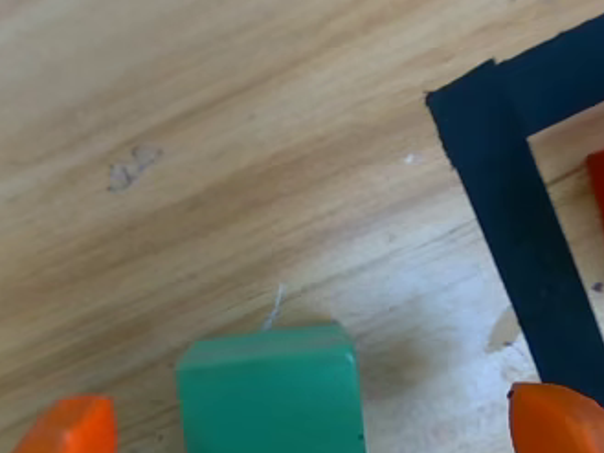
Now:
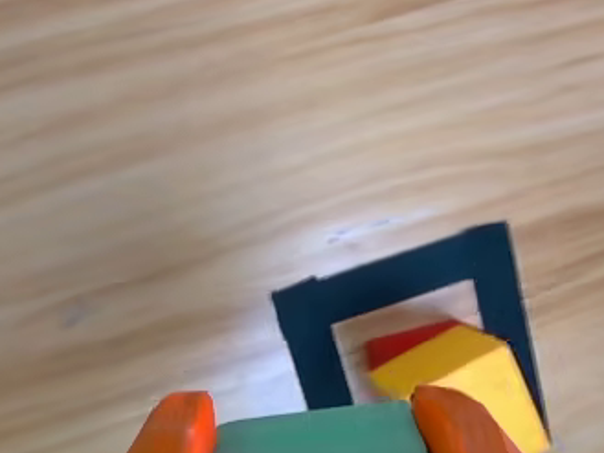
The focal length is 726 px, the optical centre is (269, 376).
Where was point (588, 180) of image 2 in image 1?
out of view
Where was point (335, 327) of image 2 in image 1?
[533, 141]
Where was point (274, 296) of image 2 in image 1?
[430, 100]
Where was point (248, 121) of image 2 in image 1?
out of view
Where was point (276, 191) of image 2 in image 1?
out of view
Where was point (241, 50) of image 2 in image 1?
out of view
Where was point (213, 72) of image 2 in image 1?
out of view
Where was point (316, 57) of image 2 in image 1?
out of view
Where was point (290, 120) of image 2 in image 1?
out of view
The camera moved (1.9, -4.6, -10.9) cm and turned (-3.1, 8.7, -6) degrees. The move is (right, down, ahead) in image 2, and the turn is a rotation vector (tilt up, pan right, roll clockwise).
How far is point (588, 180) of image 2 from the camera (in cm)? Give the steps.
Same point in image 1: out of view, so can't triangulate
Estimated depth ≈ 29.9 cm
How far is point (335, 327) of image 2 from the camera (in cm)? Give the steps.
Same point in image 1: (533, 141)
Lens distortion: small
With the camera's turn undone = (533, 141) rotated by (3.1, -8.7, 6) degrees = (442, 131)
Shift in y = 131 - 327 = -196 px
Pixels from centre = 131 - 376 = -245 px
Depth = (focal length · move down - pixels from centre · move ahead) / shift = (726 · (-4.6) - (-245) · (-10.9)) / (-196) = (-3339.6 - 2670.5) / (-196) = -6010.1 / (-196) = 30.7 cm
